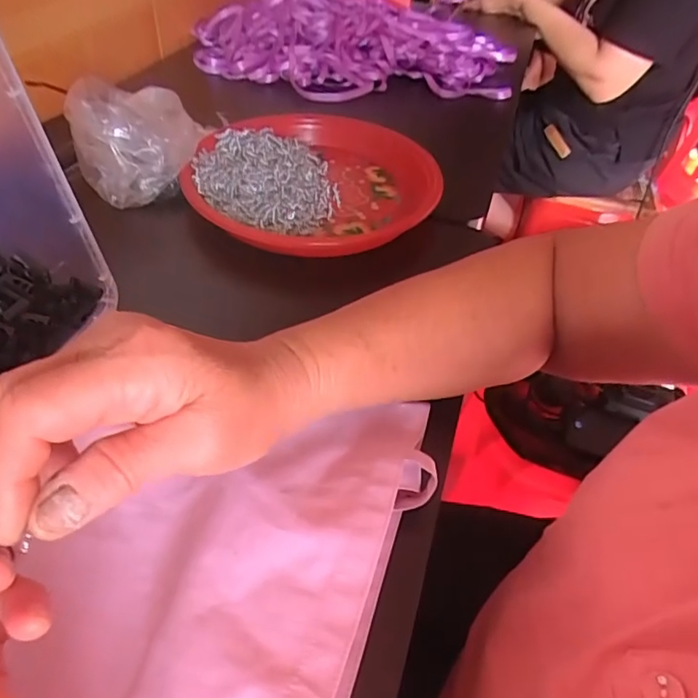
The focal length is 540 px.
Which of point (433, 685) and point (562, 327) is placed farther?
point (433, 685)

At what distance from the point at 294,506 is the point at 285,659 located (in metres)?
0.069

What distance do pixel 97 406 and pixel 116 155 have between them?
347 millimetres

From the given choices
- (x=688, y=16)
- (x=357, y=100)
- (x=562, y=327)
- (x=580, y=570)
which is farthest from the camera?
(x=688, y=16)

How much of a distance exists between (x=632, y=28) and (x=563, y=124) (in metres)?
0.197

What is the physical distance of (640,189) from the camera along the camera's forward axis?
4.037ft

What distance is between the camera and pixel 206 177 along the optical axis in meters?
0.489

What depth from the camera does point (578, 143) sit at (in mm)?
1121

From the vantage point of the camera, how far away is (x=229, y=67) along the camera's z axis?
2.336 ft

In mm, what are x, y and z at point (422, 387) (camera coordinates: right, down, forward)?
(41, 22, 309)

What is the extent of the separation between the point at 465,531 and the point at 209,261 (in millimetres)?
312

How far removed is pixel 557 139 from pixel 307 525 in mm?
1105

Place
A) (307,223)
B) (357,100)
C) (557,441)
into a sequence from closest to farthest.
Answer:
(307,223)
(557,441)
(357,100)

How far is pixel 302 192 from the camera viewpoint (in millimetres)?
509

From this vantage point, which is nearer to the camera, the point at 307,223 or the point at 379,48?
the point at 307,223

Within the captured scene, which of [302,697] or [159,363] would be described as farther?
[302,697]

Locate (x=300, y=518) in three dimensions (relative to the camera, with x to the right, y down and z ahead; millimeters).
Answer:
(-24, 83, 263)

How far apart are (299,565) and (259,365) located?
0.316ft

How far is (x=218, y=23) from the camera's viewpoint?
2.665ft

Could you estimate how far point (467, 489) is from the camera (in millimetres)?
667

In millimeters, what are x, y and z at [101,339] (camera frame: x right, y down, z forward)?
(-87, -3, 188)

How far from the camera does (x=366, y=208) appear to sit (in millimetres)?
517

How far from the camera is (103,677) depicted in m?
0.226
